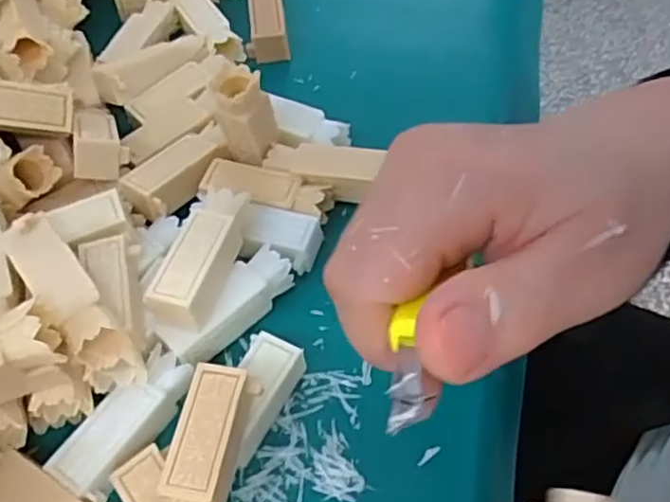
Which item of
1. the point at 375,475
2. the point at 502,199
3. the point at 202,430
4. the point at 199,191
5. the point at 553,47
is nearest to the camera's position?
the point at 502,199

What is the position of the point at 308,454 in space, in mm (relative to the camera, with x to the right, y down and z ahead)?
(-10, 81, 264)

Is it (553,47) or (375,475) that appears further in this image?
(553,47)

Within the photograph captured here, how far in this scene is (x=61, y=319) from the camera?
237mm

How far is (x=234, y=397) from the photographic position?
239 millimetres

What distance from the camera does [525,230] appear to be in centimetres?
15.6

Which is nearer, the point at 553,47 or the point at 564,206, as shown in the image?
the point at 564,206

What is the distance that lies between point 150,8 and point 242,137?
13.3 cm

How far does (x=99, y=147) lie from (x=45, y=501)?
0.150 metres

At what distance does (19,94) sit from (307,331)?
0.543 feet

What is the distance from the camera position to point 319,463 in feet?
0.857

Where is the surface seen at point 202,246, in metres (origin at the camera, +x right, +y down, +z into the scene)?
(-0.054, -0.002, 0.272)

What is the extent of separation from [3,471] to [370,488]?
0.446ft

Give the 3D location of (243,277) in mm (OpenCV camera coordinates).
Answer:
(-40, 11, 288)

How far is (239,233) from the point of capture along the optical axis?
0.291m

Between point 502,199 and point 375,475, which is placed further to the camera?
point 375,475

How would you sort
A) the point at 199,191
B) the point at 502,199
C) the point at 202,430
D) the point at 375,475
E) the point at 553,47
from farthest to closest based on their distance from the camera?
the point at 553,47 > the point at 199,191 > the point at 375,475 > the point at 202,430 > the point at 502,199

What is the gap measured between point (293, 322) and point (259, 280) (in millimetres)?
26

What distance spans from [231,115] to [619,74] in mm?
1269

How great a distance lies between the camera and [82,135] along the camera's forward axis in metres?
0.305

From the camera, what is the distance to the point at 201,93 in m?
0.348

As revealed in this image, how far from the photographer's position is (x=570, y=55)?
1.391 m

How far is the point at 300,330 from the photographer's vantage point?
29.4 cm
